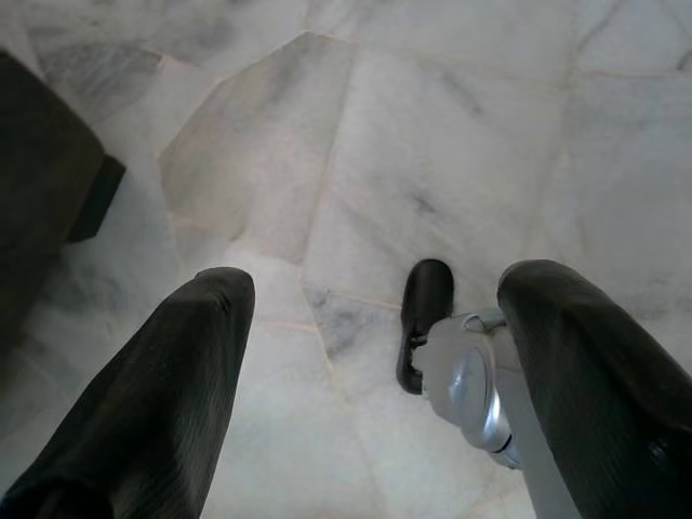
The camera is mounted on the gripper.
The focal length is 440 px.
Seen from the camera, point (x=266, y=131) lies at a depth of 25.7 inches.
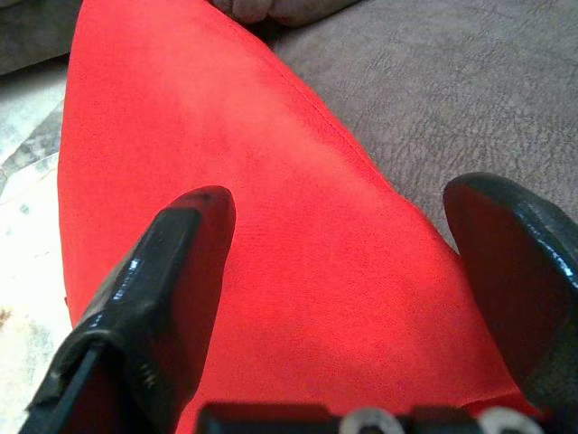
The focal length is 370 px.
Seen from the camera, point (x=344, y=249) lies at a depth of 4.5 inches.
